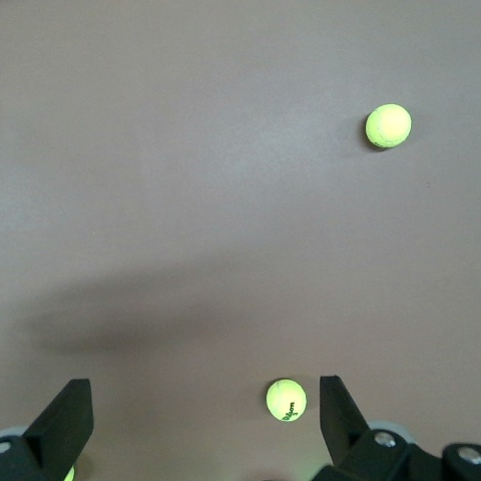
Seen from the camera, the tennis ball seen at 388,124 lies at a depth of 0.582 metres.
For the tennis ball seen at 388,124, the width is 0.064 metres.
